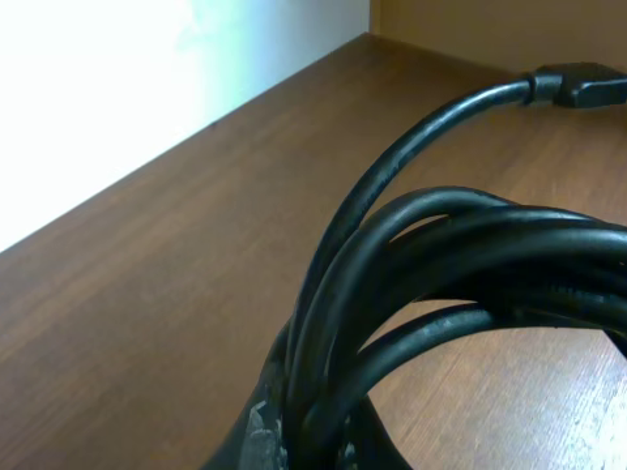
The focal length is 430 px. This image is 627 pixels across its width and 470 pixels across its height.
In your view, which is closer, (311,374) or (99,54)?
(311,374)

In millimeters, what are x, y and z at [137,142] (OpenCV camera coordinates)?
(-248, -130, 602)

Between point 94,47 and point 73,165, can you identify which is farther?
point 73,165

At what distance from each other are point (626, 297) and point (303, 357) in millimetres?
63

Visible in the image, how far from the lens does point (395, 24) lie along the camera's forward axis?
87.3 cm

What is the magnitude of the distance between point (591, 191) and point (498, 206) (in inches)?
22.08

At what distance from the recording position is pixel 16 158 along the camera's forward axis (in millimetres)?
487

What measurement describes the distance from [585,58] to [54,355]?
0.86 m

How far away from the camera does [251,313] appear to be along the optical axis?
1.448 feet

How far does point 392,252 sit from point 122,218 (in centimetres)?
53.8

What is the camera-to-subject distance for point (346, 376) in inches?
2.97

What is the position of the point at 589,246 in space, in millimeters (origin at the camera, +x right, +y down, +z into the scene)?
(50, 2, 75)

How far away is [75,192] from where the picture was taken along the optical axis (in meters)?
0.56

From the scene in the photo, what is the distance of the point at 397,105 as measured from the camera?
706 mm

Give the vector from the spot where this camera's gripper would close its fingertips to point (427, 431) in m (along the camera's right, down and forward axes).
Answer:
(0.096, 0.131, 0.258)

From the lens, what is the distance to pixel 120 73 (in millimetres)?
539

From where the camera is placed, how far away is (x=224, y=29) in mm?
630

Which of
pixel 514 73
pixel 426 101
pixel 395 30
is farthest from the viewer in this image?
pixel 395 30

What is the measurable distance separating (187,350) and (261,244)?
15.0 cm

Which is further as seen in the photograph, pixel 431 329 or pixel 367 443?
pixel 431 329

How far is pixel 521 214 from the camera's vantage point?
80mm

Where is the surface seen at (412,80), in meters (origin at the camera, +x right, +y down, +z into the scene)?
(0.179, -0.280, 0.763)

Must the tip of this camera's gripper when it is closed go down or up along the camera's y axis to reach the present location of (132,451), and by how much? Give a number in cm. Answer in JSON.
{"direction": "down", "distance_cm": 14.8}

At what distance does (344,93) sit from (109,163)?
0.40 metres

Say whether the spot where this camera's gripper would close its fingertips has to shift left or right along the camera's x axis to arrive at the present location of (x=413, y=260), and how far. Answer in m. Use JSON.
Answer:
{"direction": "right", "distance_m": 0.019}

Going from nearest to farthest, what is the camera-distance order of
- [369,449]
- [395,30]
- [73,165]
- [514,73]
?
[369,449] < [73,165] < [514,73] < [395,30]

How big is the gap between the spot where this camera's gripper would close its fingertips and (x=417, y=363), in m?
0.33
